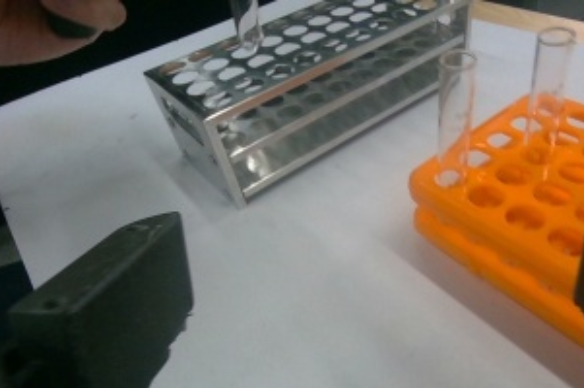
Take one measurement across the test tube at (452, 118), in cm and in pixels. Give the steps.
True span ≈ 1.4 cm
Endpoints: (440, 118), (471, 118)
Span in pixels = 471 - 440 = 31 px
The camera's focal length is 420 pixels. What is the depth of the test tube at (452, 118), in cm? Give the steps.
Depth = focal length · true span / span in pixels = 420 · 1.4 / 31 = 19.0 cm
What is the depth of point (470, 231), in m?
0.208
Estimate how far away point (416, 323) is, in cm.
22.0
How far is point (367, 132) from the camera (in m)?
0.346
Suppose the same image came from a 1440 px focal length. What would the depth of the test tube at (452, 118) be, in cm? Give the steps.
Depth = focal length · true span / span in pixels = 1440 · 1.4 / 31 = 65.0 cm
